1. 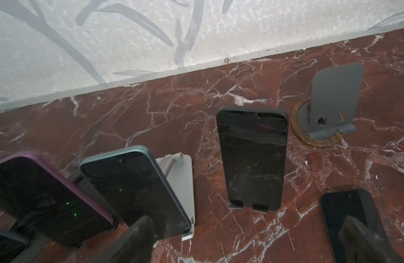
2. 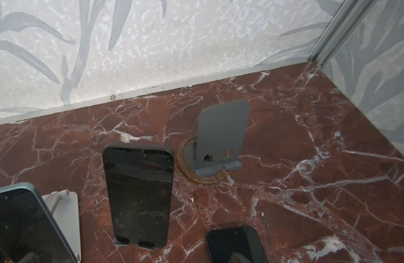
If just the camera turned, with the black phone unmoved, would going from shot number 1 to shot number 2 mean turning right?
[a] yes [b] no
a

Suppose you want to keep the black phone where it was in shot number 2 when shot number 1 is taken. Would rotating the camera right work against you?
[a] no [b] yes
a

